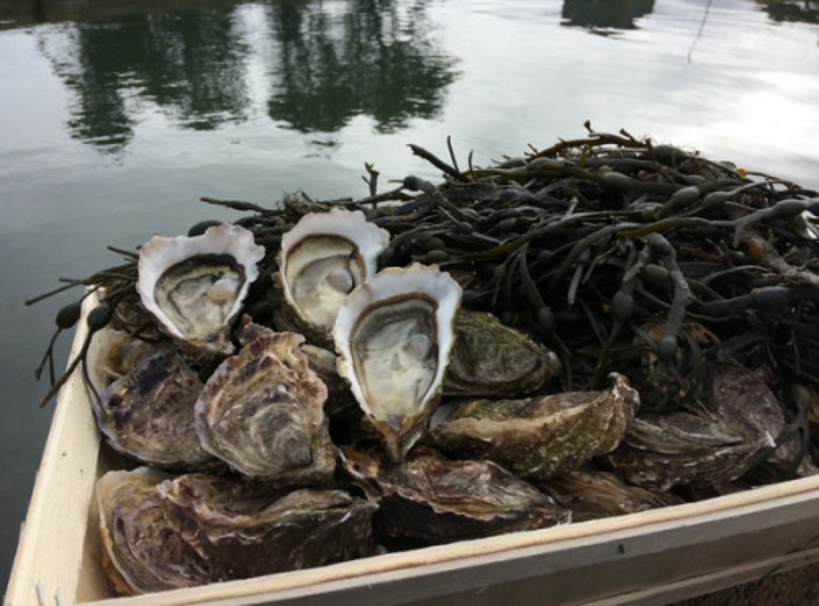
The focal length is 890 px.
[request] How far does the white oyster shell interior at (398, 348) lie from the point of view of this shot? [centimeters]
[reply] It's about 45.2cm away.
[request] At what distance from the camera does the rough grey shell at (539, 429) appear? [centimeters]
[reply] The depth is 41.1cm.
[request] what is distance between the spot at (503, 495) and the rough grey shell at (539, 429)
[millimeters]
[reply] Roughly 37mm in a straight line.
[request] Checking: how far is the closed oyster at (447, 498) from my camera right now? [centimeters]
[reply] Depth: 39.0cm.
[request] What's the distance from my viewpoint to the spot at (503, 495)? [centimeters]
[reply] 39.4cm from the camera.
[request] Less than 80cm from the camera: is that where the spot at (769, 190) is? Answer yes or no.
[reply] yes
